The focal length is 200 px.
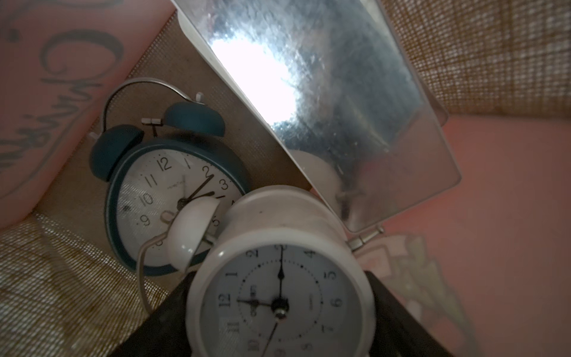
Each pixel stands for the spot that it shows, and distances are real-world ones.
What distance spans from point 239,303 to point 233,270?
0.047 feet

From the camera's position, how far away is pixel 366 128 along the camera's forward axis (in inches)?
3.55

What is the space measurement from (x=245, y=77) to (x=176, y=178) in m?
0.076

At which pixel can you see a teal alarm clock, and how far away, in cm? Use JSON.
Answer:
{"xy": [167, 191], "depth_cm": 12.4}

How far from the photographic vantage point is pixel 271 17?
76mm

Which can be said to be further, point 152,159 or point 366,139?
point 152,159

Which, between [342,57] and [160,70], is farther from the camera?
[160,70]

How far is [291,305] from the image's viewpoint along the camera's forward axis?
0.278 feet

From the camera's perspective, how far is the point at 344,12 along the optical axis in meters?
0.075

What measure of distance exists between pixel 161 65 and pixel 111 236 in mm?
112

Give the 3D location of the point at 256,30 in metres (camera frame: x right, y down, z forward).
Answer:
(-0.009, -0.051, 0.078)

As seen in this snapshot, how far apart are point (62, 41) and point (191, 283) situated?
0.412 feet

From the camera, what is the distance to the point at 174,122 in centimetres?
11.2

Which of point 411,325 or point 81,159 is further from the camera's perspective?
point 81,159

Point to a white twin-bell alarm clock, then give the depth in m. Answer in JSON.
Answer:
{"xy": [281, 293], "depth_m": 0.084}

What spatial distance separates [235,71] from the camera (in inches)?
3.22

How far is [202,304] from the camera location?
7.7 cm

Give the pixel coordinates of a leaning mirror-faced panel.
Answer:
(339, 107)

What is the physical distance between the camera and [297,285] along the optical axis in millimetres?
83

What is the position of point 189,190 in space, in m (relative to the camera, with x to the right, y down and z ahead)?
(-0.057, 0.011, 0.126)
